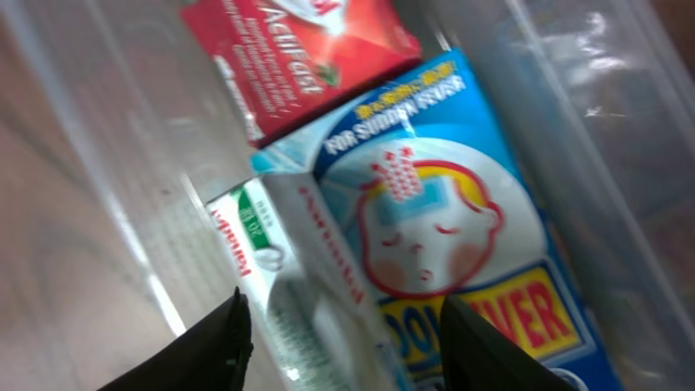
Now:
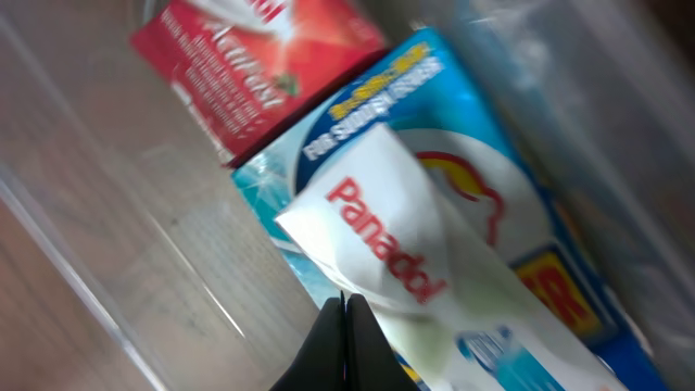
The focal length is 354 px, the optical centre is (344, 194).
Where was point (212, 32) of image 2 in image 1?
[267, 15]
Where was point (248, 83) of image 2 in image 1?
[292, 66]
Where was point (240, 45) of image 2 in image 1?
[291, 32]
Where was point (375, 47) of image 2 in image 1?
[413, 54]
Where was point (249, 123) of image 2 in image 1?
[285, 105]
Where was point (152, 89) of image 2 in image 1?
[183, 65]
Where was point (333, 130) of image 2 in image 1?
[356, 129]
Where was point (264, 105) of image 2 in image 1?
[303, 90]
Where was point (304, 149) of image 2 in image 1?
[326, 142]
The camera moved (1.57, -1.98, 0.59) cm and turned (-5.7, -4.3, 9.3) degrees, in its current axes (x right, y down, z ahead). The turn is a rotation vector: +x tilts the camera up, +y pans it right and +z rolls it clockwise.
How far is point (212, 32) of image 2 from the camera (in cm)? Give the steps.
Same point in image 1: (267, 15)
Lens distortion: small
With the camera's turn undone = (267, 15) rotated by (5.7, 4.3, -9.3) degrees = (259, -14)
Disparity in x = 259 − 212 = 47 px
Pixels from centre = 259 − 344 = -85 px
Depth = (focal length × move right − pixels from centre × move ahead) ÷ disparity = (354 × 1.57 − (-85) × 0.59) ÷ 47 = (555.78 − (-50.15)) ÷ 47 = 605.93 ÷ 47 = 12.9 cm
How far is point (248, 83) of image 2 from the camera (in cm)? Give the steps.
Same point in image 1: (292, 66)
Lens distortion: small
With the camera's turn undone = (292, 66) rotated by (5.7, 4.3, -9.3) degrees = (294, 35)
Disparity in y = 35 − 83 = -48 px
Pixels from centre = 35 − 194 = -159 px
Depth = (focal length × move down − pixels from centre × move ahead) ÷ disparity = (354 × (-1.98) − (-159) × 0.59) ÷ (-48) = (-700.92 − (-93.81)) ÷ (-48) = -607.11 ÷ (-48) = 12.6 cm
